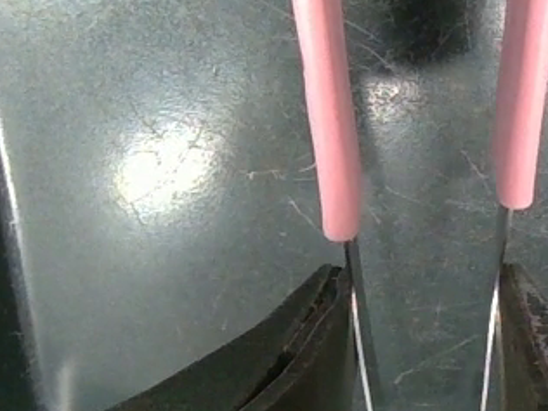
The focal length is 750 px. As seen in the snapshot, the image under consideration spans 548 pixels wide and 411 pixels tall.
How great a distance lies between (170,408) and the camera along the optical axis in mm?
83

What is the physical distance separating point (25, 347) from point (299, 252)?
75mm

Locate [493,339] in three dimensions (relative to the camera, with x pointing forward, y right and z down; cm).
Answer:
(19.3, 5.8, 3.6)

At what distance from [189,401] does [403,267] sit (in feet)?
0.341

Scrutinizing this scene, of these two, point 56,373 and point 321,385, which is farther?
point 56,373

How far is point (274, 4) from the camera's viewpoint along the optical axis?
144 mm

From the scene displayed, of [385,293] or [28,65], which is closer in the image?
[28,65]

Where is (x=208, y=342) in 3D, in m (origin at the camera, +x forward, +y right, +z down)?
(0.204, -0.015, 0.035)

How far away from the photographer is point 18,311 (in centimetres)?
20.1

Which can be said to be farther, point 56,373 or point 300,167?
point 56,373

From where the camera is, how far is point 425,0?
0.455 feet

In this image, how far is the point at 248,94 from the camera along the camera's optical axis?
0.157 metres

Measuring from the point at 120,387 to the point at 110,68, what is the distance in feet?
0.316

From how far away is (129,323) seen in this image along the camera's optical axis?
20.2 centimetres

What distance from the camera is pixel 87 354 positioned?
210mm

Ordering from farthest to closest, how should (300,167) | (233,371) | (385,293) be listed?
(385,293), (300,167), (233,371)

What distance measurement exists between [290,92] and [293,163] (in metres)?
0.018

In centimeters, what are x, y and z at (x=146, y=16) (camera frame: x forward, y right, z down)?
(14.9, -2.3, -3.6)

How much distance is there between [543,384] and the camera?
83mm

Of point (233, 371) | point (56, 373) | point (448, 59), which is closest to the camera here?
point (233, 371)

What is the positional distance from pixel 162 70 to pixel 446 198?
0.217 ft

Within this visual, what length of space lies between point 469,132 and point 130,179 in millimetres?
74

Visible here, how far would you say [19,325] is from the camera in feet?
0.666
